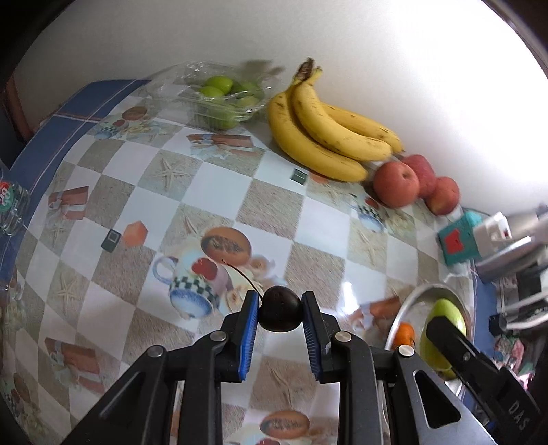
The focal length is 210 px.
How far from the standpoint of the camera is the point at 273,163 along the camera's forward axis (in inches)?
10.20

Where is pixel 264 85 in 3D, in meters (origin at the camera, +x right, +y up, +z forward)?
(-0.021, 0.256, 0.277)

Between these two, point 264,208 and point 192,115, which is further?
point 192,115

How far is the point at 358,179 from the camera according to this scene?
0.267 meters

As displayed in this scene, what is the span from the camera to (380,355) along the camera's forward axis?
67mm

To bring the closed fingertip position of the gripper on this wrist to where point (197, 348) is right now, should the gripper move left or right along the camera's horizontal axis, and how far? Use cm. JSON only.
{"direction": "left", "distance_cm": 3.0}

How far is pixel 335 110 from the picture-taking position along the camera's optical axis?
246mm

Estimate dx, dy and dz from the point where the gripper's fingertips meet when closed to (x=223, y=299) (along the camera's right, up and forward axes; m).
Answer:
(-0.050, -0.021, 0.058)

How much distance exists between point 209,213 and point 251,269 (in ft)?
0.243

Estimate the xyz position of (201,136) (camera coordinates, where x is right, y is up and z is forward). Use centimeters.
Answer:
(-10.5, 14.5, 25.2)

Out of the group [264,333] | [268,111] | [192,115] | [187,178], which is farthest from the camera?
[192,115]

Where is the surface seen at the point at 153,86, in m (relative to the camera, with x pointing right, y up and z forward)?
(-0.186, 0.231, 0.209)

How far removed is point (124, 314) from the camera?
0.155 metres

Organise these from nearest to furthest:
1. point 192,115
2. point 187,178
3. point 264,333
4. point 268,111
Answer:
point 264,333 < point 187,178 < point 268,111 < point 192,115

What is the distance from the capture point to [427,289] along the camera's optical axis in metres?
0.216

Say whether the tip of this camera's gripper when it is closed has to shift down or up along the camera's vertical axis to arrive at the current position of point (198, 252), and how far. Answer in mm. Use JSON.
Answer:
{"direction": "up", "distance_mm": 23}

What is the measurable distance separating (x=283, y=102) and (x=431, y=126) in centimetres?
27.9

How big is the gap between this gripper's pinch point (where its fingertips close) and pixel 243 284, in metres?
0.076

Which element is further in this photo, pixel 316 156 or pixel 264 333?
pixel 316 156

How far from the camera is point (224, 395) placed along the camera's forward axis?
6.02 inches

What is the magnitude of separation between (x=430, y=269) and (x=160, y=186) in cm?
40.0

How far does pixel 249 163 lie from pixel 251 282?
147 mm

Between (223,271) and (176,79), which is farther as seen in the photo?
(176,79)

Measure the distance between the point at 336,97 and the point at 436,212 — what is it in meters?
0.278

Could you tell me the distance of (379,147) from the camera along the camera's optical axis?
0.240 metres

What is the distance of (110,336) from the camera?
14.2 cm

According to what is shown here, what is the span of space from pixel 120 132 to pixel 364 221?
0.382 metres
